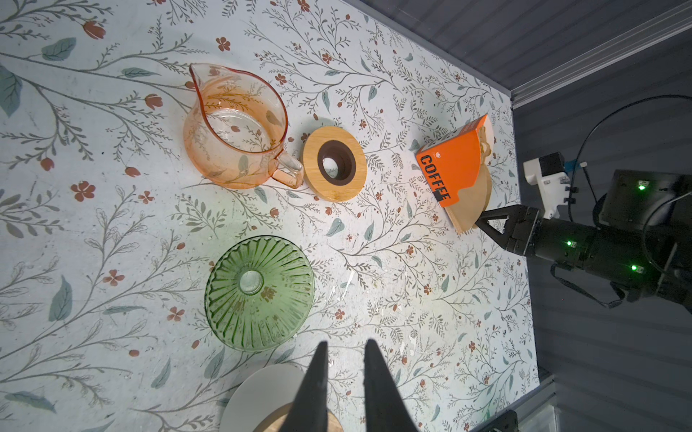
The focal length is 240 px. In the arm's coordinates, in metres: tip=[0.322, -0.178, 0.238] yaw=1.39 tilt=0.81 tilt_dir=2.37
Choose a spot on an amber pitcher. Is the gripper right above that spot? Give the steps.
Amber pitcher: pixel (236, 122)
Going straight down, the gripper lands at: (248, 296)
Offset right in the picture: about -0.025 m
Offset up in the picture: about 0.194 m
Picture right, in the arm's axes = (cos(yaw), sin(yaw)) = (cos(1.39), sin(1.39)) = (0.180, 0.984)
Picture up, in the arm's axes = (-sin(yaw), cos(yaw)) = (-0.984, 0.180)
Move = offset right * picture right + offset up * picture up = -0.025 * (0.180, 0.984) + 0.194 * (-0.984, 0.180) = (-0.195, 0.010) m
New position = tip + move = (0.322, -0.178) + (-0.195, 0.010) = (0.127, -0.168) m
Distance to move = sqrt((-0.195)^2 + 0.010^2) = 0.195 m
Lined up (within 0.02 m)? 0.195 >= 0.02, so no
